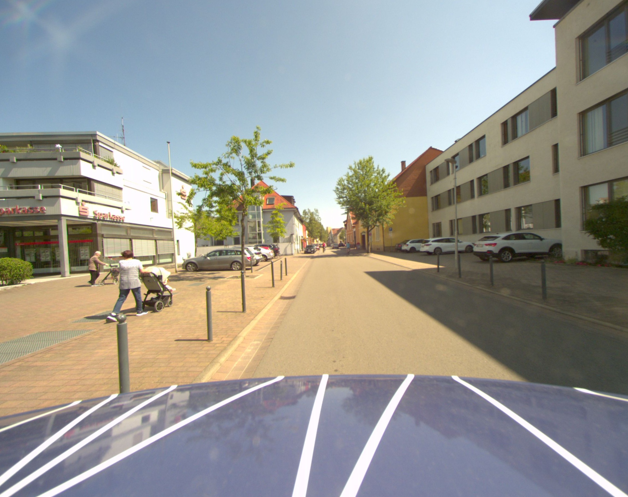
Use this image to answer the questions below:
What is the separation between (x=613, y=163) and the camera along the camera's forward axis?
367 inches

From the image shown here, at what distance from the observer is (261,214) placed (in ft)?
126

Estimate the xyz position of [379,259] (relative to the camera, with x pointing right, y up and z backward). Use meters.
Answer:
(5.74, -0.94, -21.82)

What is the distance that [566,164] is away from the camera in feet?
36.7

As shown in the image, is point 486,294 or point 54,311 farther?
point 54,311

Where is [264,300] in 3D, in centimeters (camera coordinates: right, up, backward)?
(-154, -164, -804)

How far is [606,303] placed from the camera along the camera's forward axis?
5.36m

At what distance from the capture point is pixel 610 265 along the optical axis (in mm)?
9158

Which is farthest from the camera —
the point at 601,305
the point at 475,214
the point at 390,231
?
the point at 390,231

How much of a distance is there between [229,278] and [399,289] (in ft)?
29.2

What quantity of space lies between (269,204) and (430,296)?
35.6 metres

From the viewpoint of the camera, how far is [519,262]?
13.4 metres

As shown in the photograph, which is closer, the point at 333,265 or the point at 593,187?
the point at 593,187

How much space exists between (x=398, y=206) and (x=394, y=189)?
13.8ft

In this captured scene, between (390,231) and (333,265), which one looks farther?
(390,231)

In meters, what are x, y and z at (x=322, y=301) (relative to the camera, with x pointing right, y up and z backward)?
(0.27, -1.57, -7.54)

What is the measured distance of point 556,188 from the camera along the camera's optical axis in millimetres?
14404

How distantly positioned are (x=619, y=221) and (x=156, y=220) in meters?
28.4

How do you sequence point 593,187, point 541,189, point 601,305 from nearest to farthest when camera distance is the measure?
point 601,305 < point 593,187 < point 541,189

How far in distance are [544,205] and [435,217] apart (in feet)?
49.2

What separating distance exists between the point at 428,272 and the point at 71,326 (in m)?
12.5

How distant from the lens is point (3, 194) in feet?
47.3

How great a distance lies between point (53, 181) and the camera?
1723 cm
